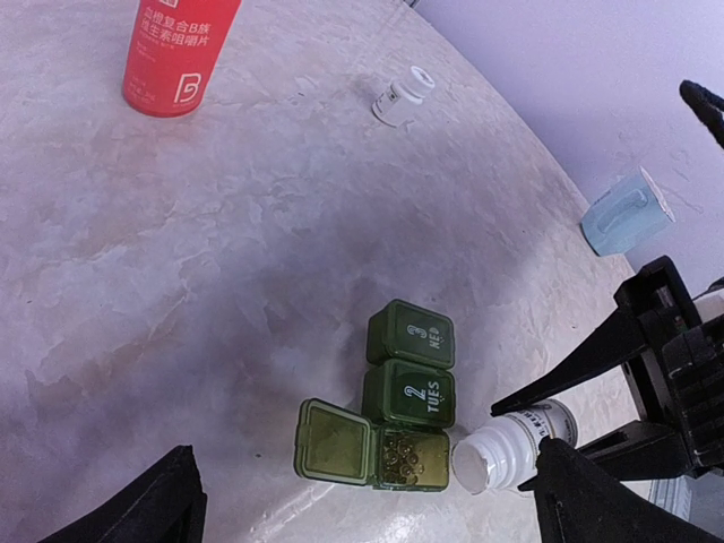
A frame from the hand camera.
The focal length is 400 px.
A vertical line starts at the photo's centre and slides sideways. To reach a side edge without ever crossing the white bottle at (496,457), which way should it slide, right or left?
left
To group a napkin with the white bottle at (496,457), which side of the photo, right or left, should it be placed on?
right
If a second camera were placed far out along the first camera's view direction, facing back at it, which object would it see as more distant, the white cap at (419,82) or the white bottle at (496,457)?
the white bottle
